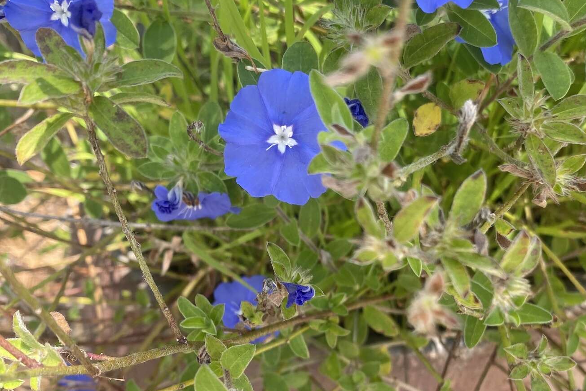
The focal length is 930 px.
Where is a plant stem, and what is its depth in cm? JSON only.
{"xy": [129, 235], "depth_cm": 18.3}
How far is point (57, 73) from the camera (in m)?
0.180
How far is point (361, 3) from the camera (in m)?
0.204
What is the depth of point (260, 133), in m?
0.221
